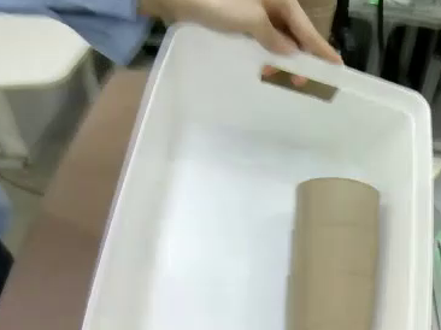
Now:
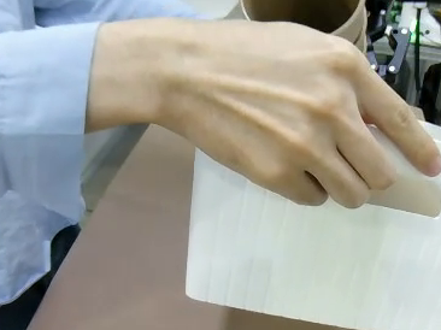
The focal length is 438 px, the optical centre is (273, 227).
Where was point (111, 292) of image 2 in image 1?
out of view
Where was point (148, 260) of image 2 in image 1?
[81, 311]
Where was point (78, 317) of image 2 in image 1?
out of view
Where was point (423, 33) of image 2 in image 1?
out of view
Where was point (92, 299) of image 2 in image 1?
out of view
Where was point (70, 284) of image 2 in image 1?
out of view
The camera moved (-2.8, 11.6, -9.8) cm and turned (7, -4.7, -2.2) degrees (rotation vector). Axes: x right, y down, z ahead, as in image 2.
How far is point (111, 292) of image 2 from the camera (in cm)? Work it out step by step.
In image 1: out of view, so can't triangulate
Depth: about 58.5 cm
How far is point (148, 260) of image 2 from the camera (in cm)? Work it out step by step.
In image 1: (81, 311)
Lens distortion: too large to triangulate
Depth: about 62.9 cm
